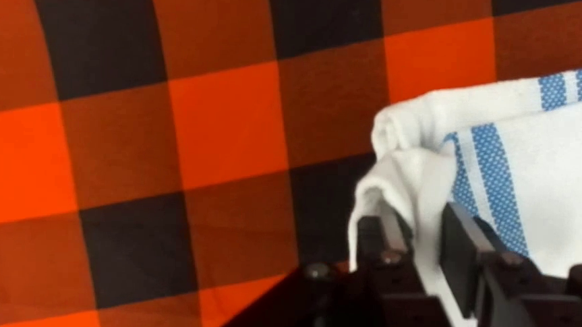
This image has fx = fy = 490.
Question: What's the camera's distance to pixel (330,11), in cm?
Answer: about 17.9 cm

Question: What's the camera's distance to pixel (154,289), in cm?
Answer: about 19.6 cm

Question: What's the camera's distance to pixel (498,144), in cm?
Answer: about 16.6 cm

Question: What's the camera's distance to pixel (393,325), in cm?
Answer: about 9.4 cm

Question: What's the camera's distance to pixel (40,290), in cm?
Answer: about 19.8 cm

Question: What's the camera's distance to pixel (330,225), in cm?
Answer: about 19.0 cm

